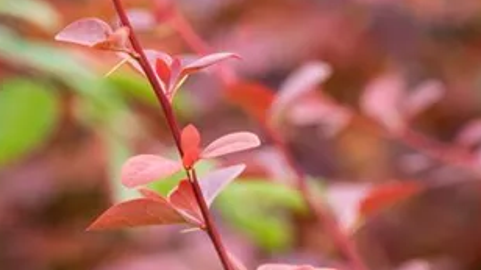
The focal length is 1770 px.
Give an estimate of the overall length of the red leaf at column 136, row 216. Approx. 0.8 inches
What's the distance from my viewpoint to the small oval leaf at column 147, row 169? Approx. 15.1 inches
